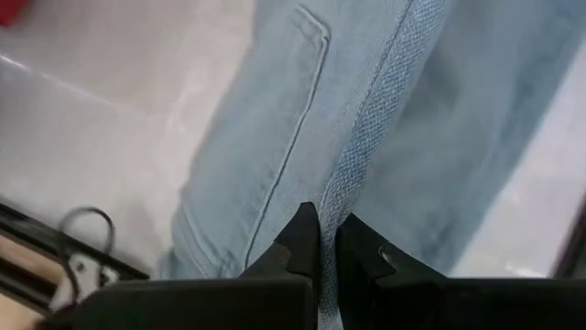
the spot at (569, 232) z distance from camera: 28.3 cm.
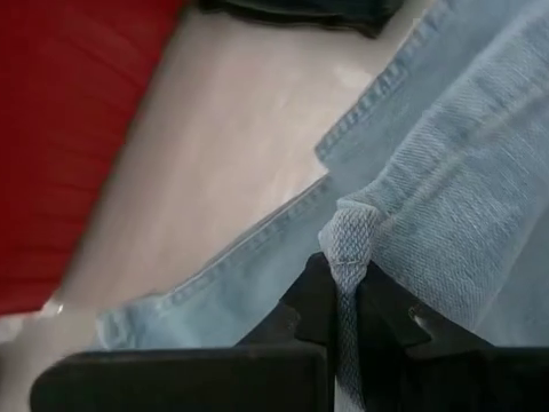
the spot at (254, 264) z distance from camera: 29.6 cm.
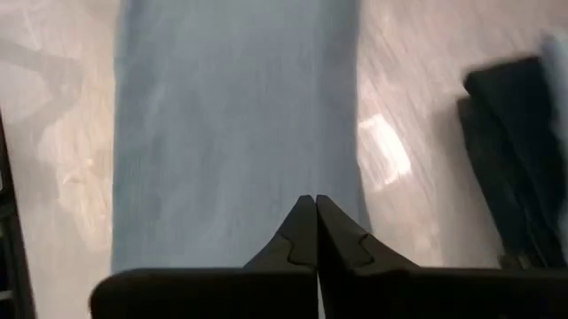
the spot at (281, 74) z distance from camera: 25.4 cm.
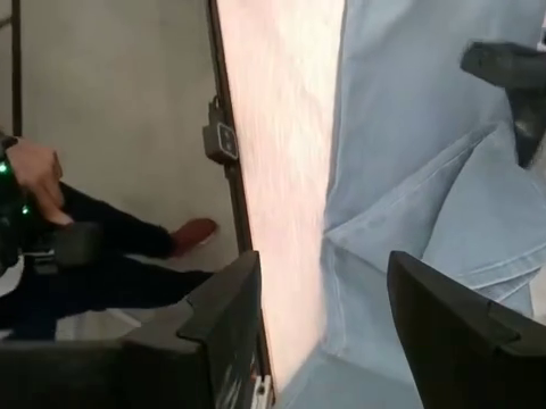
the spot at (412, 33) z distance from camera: 48.1 cm.
